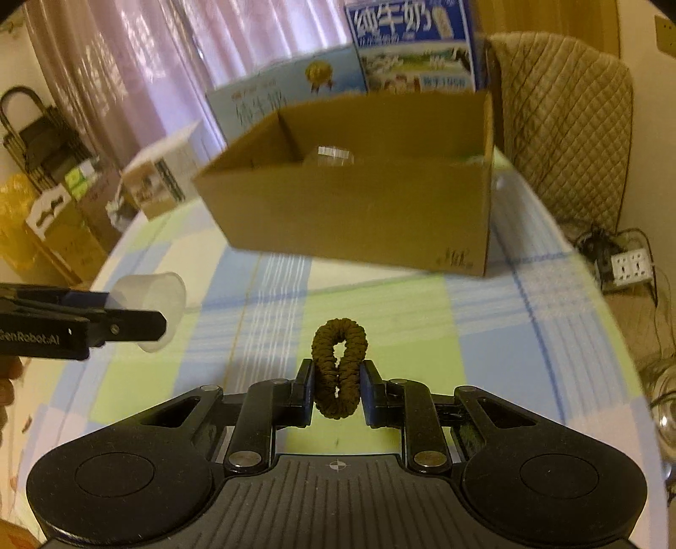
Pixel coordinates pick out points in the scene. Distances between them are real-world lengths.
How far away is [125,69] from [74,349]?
1.790m

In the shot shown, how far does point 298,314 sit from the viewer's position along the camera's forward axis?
0.332 metres

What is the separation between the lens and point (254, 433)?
0.067m

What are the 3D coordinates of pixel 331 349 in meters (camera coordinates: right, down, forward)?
(-0.003, 0.027, 0.149)

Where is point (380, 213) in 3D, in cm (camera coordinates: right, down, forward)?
(3.9, -7.2, 28.2)

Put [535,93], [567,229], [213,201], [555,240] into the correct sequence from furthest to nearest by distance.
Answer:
[567,229], [535,93], [213,201], [555,240]

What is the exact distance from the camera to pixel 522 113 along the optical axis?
49.9 centimetres

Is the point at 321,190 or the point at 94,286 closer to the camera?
the point at 321,190

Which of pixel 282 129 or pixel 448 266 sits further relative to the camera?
pixel 282 129

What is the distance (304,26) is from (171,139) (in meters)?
0.981

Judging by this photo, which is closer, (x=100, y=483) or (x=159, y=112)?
(x=100, y=483)

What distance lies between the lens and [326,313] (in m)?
0.323

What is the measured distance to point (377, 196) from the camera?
0.875 ft

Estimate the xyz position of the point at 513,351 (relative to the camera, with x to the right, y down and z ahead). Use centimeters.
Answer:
(15.0, 5.1, 23.7)

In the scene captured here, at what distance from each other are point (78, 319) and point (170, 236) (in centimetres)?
48.2

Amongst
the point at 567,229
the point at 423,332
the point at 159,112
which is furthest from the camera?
the point at 159,112

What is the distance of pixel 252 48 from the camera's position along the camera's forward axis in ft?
3.562

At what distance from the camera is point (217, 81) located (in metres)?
1.182

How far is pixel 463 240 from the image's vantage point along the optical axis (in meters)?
0.268

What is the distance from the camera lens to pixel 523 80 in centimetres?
45.1

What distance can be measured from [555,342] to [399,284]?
0.550 feet

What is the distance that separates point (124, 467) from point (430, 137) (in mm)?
470

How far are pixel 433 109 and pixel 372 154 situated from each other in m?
0.130
